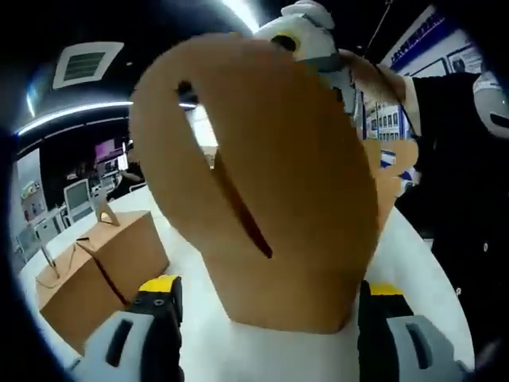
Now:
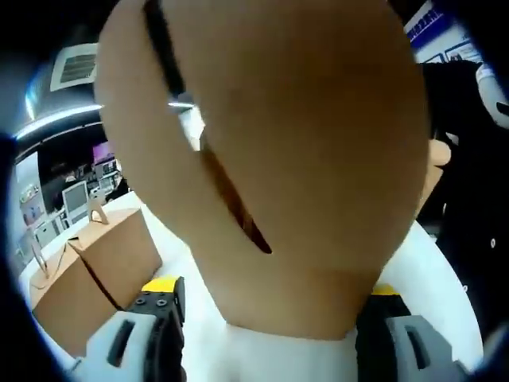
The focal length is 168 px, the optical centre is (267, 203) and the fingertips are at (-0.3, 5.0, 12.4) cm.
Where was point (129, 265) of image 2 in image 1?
[139, 265]
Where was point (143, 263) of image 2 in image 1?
[152, 263]
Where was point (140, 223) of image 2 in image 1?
[149, 225]
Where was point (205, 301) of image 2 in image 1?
[211, 299]
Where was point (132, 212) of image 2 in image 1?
[141, 214]
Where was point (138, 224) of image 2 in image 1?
[148, 226]
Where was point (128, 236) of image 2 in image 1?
[138, 238]
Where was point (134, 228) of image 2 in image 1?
[143, 230]
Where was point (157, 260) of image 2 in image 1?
[165, 260]
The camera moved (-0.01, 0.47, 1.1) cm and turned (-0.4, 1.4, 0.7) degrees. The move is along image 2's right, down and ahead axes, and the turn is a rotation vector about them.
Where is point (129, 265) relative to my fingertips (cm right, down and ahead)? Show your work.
Same point in image 1: (139, 265)
Lens distortion: too large to triangulate
Depth by eye ≈ 13.2 cm
Right of the camera ≈ -15.6 cm
Down from the camera ≈ 6.9 cm
Offset = (right, down, depth) - fingertips = (-15.6, 6.9, 13.2) - (-0.3, 5.0, 12.4) = (-15.3, 1.9, 0.8) cm
Between the fingers? no
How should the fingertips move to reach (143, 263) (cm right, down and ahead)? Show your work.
Same point in image 1: (152, 263)
Lens distortion: too large to triangulate
Depth by eye ≈ 15.5 cm
Right of the camera ≈ -15.2 cm
Down from the camera ≈ 7.3 cm
Offset = (right, down, depth) - fingertips = (-15.2, 7.3, 15.5) - (-0.3, 5.0, 12.4) = (-14.9, 2.3, 3.1) cm
Between the fingers? no
